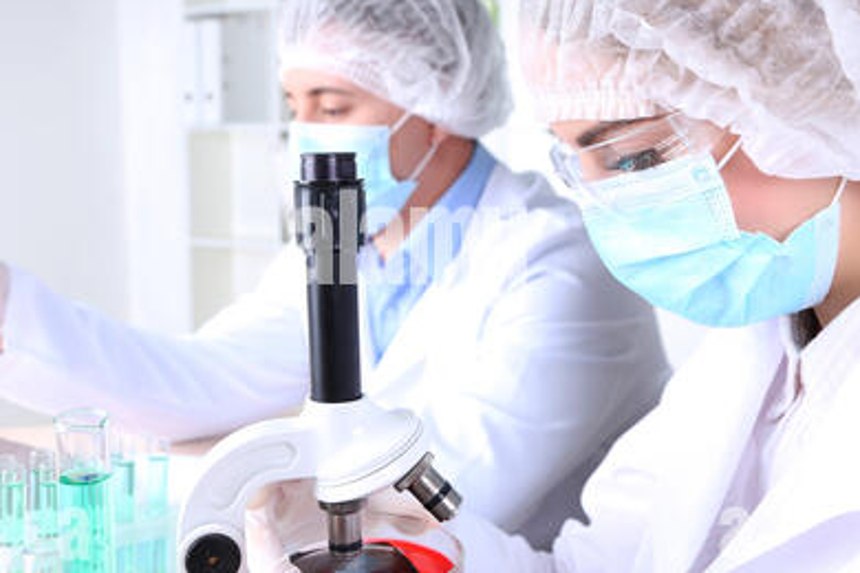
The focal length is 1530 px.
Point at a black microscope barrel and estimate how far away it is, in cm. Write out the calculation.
Location: (331, 272)
Opposite edges: (327, 155), (336, 402)
Apparent size = sqrt((336 - 327)^2 + (402 - 155)^2) = 247 px
Physical size ≈ 12.5 cm
Depth = focal length * physical size / apparent size = 1530 * 12.5 / 247 = 77.4 cm
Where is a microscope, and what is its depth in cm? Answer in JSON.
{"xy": [327, 417], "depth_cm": 79.5}
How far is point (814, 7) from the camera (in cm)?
92.3
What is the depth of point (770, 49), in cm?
94.0
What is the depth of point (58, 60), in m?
0.962
